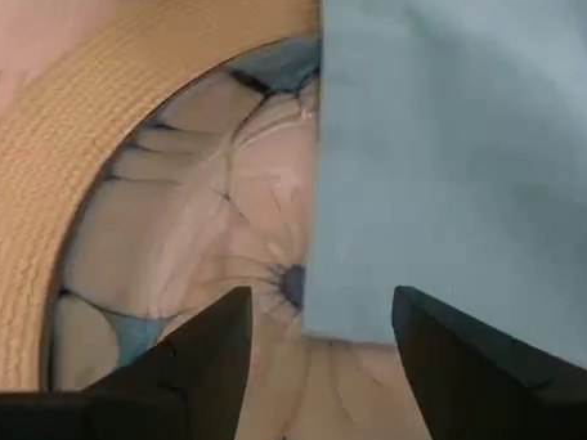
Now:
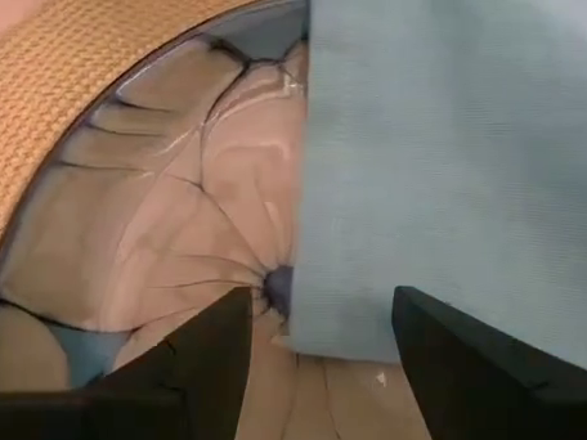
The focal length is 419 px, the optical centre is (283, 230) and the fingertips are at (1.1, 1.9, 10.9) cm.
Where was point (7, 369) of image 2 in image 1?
[68, 349]
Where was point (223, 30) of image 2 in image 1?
[247, 64]
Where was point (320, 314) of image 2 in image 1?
[329, 307]
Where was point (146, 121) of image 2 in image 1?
[182, 141]
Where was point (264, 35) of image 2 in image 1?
[282, 68]
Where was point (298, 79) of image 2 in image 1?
[312, 108]
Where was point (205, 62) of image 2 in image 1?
[231, 92]
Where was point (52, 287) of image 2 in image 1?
[106, 279]
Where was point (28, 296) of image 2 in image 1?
[86, 287]
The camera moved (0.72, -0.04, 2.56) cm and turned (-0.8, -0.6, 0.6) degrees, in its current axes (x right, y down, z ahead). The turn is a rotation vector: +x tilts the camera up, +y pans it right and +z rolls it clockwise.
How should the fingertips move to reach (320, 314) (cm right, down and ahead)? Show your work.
Same point in image 1: (329, 307)
Lens distortion: small
Without the rotation = (329, 307) rotated by (0.8, 0.6, -0.6) degrees = (334, 301)
Disparity in x = 334 - 320 = 14 px
Pixels from centre = 334 - 283 = 51 px
Depth = (focal length * move right - pixels from centre * move ahead) / disparity = (419 * 0.72 - 51 * 2.56) / 14 = (301.68 - 130.56) / 14 = 171.12 / 14 = 12.2 cm
Right of the camera = (x - centre x) * depth / focal length = (320 - 283) * 12.2 / 419 = 1.1 cm
Down from the camera = (y - centre y) * depth / focal length = (314 - 230) * 12.2 / 419 = 2.4 cm
From the fingertips = (right, down, depth) - fingertips = (1.1, 2.4, 12.2) - (1.1, 1.9, 10.9) = (0.0, 0.5, 1.3) cm
Would the fingertips close on that exact spot? maybe
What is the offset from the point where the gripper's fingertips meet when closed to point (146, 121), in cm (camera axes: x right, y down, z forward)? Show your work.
Same point in image 1: (182, 141)
Lens distortion: small
Without the rotation = (182, 141) rotated by (0.8, 0.6, -0.6) degrees = (185, 136)
Disparity in x = 185 - 146 = 39 px
Pixels from centre = 185 - 283 = -98 px
Depth = (focal length * move right - pixels from centre * move ahead) / disparity = (419 * 0.72 - (-98) * 2.56) / 39 = (301.68 - (-250.88)) / 39 = 552.56 / 39 = 14.2 cm
Right of the camera = (x - centre x) * depth / focal length = (146 - 283) * 14.2 / 419 = -4.6 cm
Down from the camera = (y - centre y) * depth / focal length = (121 - 230) * 14.2 / 419 = -3.7 cm
From the fingertips = (right, down, depth) - fingertips = (-4.6, -3.7, 14.2) - (1.1, 1.9, 10.9) = (-5.7, -5.6, 3.3) cm
Would the fingertips close on that exact spot? no
